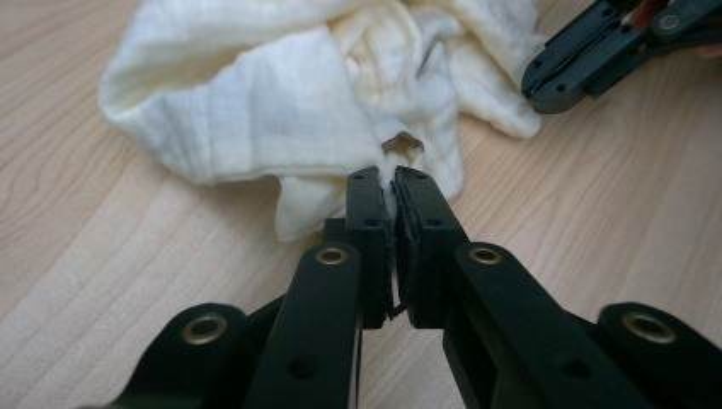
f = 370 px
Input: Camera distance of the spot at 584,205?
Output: about 6.1 inches
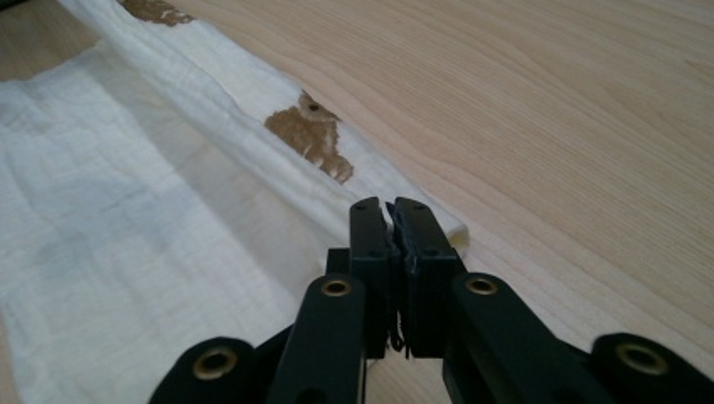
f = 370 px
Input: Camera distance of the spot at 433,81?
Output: about 8.9 inches
